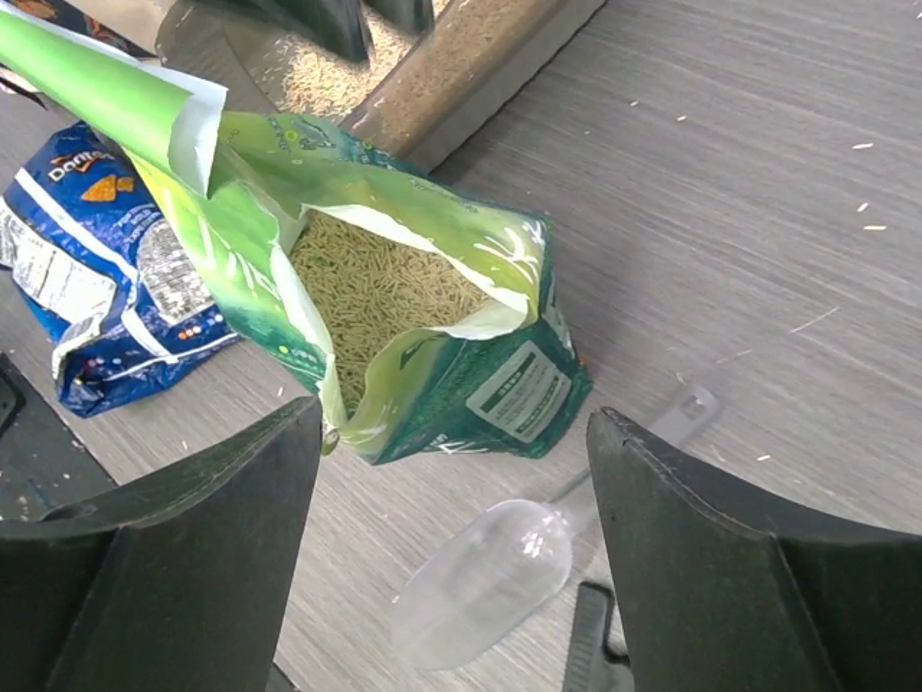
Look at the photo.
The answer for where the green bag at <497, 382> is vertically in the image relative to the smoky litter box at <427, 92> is down.
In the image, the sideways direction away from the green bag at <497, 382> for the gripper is left.
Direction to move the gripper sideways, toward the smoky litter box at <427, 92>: left.
